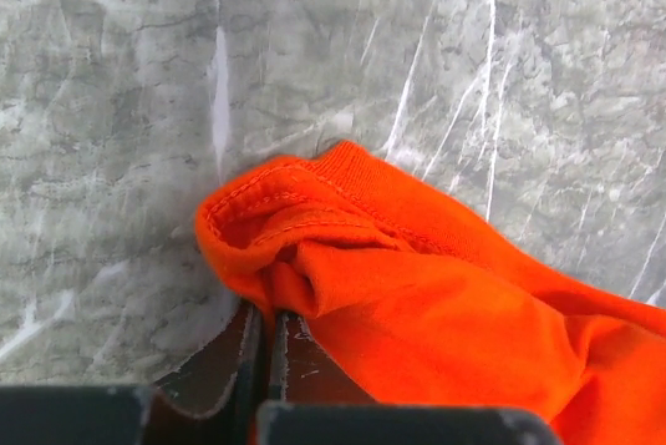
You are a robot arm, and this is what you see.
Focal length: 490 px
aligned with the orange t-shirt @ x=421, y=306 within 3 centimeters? Nope.
